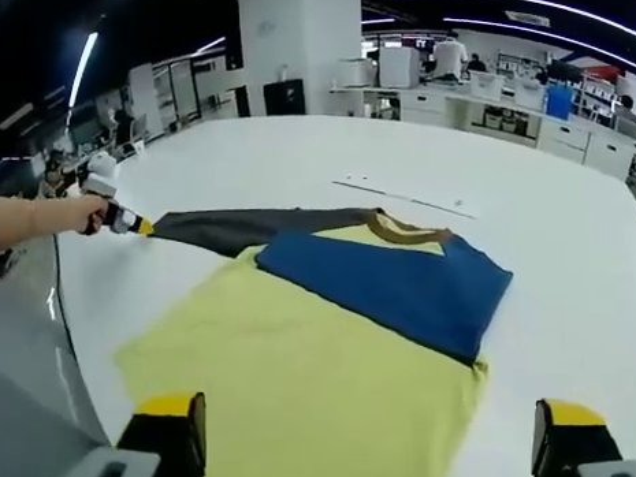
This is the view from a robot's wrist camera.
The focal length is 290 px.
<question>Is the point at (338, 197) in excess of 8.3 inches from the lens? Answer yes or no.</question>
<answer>yes</answer>
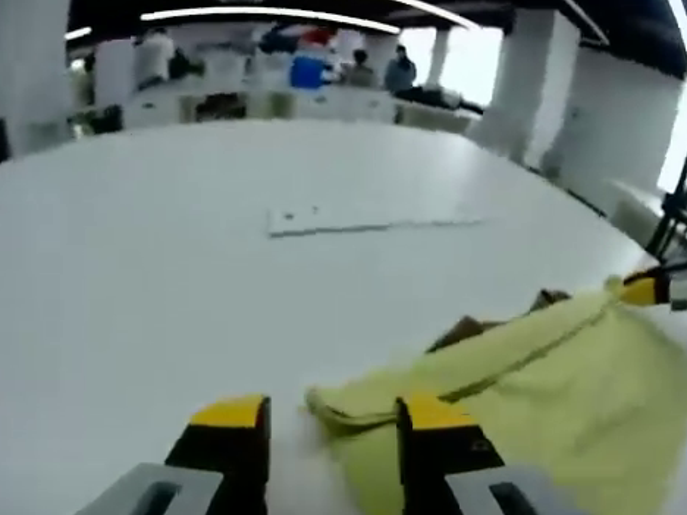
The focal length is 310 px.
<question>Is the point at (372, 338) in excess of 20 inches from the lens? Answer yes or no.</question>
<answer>no</answer>
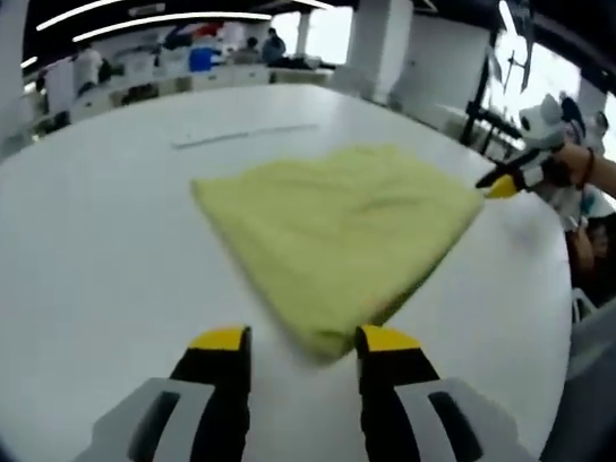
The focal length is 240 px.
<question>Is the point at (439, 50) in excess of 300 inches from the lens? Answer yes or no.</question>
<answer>no</answer>
